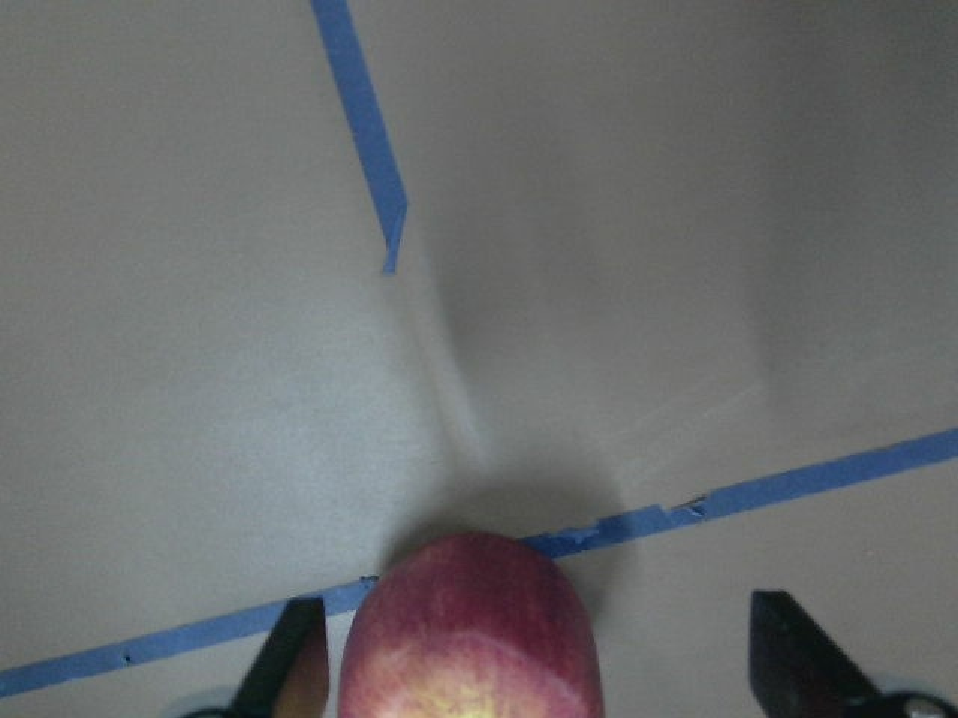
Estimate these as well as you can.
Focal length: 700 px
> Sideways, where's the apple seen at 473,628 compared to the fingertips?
Left 0.014 m
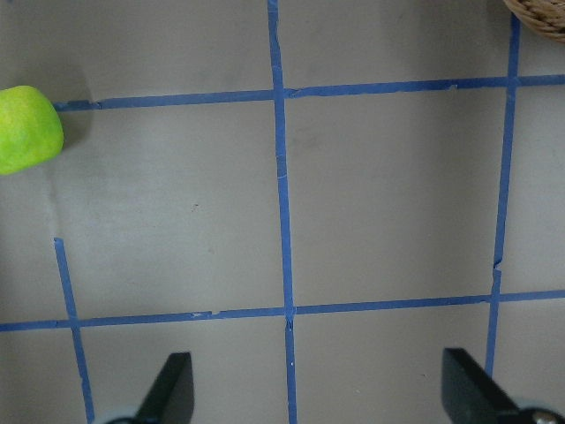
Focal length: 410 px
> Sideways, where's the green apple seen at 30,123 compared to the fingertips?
Left 0.232 m
